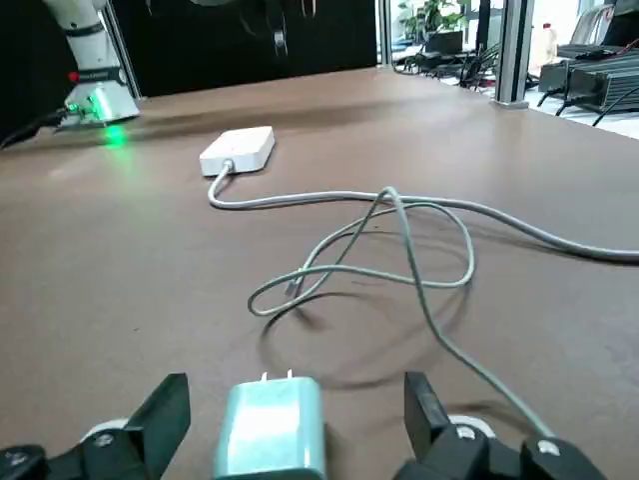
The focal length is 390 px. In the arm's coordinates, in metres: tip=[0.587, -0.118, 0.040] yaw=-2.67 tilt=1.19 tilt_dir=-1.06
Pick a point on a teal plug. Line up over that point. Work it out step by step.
Teal plug: at (272, 425)
Where the gripper would land: (303, 400)
Offset right in the image: about -0.013 m
Offset up in the image: about -0.012 m
Image right, in the arm's axes = (cos(yaw), sin(yaw)) = (cos(-2.67), sin(-2.67)) = (-0.891, -0.454)
Image up, in the arm's axes = (-sin(yaw), cos(yaw)) = (0.454, -0.891)
Move = offset right * image right + offset up * image up = -0.013 * (-0.891, -0.454) + (-0.012) * (0.454, -0.891) = (0.006, 0.017) m
Target = tip + move = (0.587, -0.118) + (0.006, 0.017) = (0.593, -0.101) m
Length of the move = sqrt(0.006^2 + 0.017^2) = 0.018 m
Lined up already (within 0.02 m)? 0.018 < 0.02, so yes
